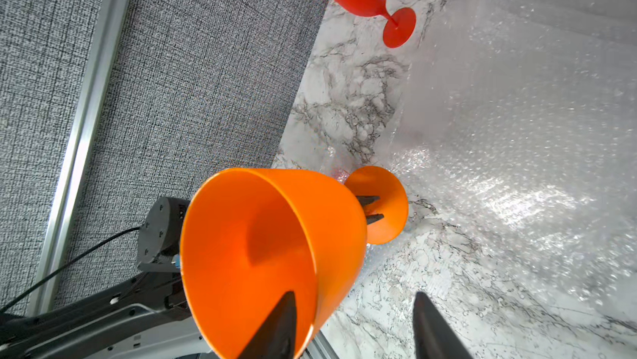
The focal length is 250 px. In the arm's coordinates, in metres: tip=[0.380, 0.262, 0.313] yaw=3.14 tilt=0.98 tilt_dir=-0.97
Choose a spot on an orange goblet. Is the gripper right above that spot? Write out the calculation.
Orange goblet: pixel (251, 250)
Spot straight below the gripper: (512, 264)
Gap right in the image ~ -0.099 m
Gap up in the image ~ 0.018 m
Image right, in the arm's axes = (cos(yaw), sin(yaw)) = (cos(3.14), sin(3.14)) = (-1.000, 0.002)
Image up, in the arm's axes = (-sin(yaw), cos(yaw)) = (-0.002, -1.000)
Move = gap right * image right + gap up * image up = -0.099 * (-1.000, 0.002) + 0.018 * (-0.002, -1.000) = (0.099, -0.018) m
Target = tip + move = (0.380, 0.262) + (0.099, -0.018) = (0.479, 0.244) m
Length of the move = sqrt(0.099**2 + (-0.018)**2) = 0.101 m
Lined up (within 0.02 m)? 0.101 >= 0.02, so no
